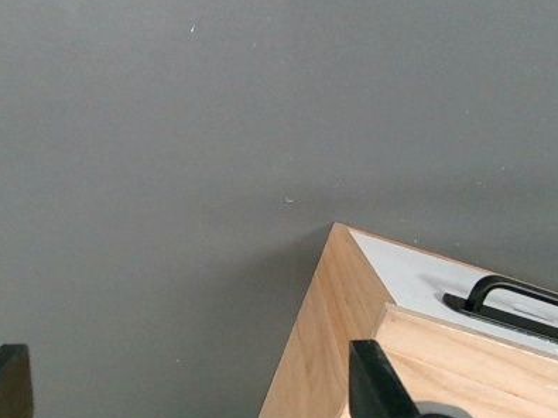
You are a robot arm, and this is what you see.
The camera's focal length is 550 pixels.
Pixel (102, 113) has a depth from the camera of 55 centimeters.
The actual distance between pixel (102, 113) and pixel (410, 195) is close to 34 centimeters.
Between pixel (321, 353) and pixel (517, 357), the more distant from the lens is pixel (321, 353).
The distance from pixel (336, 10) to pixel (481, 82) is 17 centimeters.
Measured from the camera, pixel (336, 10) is 54 centimeters away.
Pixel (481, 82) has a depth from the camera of 58 centimeters.
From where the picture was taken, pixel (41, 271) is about 59 centimeters away.
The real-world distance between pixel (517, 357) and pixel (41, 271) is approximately 47 centimeters.
